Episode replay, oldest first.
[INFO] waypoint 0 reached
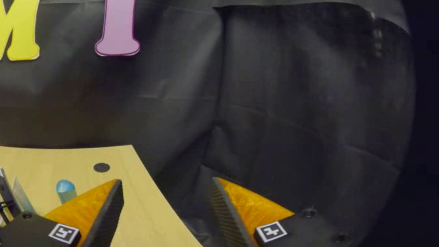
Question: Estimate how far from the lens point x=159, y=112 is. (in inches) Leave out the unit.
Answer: 32.4

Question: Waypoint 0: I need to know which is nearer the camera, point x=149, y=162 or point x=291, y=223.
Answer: point x=291, y=223

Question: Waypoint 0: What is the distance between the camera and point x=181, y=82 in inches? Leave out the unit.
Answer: 32.7

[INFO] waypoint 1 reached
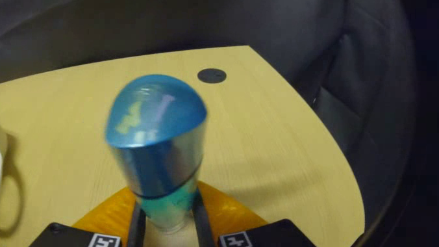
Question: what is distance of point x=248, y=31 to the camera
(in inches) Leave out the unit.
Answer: 22.6

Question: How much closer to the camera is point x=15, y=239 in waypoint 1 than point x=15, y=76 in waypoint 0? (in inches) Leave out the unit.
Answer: 12.8

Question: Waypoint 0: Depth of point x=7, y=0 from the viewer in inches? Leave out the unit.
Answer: 12.5

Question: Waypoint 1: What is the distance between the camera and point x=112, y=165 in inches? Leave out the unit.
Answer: 9.7

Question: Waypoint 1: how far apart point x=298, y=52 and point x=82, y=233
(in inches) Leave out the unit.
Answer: 29.8

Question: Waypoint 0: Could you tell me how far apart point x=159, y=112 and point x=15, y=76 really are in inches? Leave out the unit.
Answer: 22.9

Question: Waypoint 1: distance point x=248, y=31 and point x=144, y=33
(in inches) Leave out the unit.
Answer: 11.9

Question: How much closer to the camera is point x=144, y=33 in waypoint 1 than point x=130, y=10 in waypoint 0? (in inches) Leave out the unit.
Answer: 3.8

